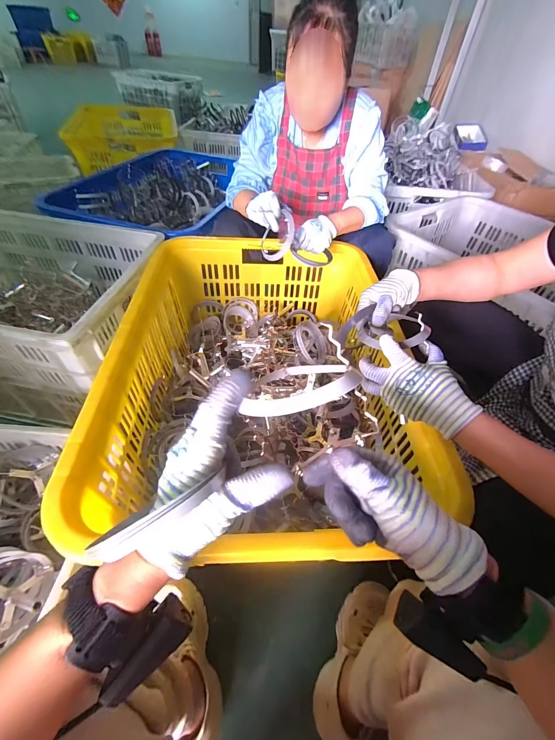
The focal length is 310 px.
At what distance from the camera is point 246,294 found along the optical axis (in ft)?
3.427

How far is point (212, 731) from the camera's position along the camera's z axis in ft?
1.670

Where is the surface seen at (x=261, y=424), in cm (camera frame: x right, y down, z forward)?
(-3.7, 12.5, 70.7)

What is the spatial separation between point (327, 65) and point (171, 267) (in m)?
0.612

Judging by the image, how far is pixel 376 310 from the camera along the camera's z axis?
53.7 centimetres

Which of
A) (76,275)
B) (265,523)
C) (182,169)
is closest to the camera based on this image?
(265,523)

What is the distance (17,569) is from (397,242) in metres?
1.311

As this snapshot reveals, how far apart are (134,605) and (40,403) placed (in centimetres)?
85.4

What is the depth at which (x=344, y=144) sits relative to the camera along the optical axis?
2.988 feet

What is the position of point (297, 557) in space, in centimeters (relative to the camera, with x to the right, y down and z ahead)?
(2.7, 24.8, 40.9)

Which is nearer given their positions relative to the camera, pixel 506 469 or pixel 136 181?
pixel 506 469

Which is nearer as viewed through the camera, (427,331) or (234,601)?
(427,331)

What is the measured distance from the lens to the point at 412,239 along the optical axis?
105.6 cm

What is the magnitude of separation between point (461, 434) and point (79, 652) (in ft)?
1.446

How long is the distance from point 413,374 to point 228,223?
774mm

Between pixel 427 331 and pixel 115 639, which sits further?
pixel 427 331

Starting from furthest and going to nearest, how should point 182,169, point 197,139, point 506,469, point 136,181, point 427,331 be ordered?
point 197,139
point 182,169
point 136,181
point 427,331
point 506,469

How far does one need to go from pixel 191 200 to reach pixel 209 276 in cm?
52.8

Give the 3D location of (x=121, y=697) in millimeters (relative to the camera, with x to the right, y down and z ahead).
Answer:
(-113, 237, 224)

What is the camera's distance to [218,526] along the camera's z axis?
24.0 centimetres

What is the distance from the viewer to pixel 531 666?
243mm

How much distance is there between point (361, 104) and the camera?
2.850 feet

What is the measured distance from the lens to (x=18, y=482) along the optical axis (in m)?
0.702
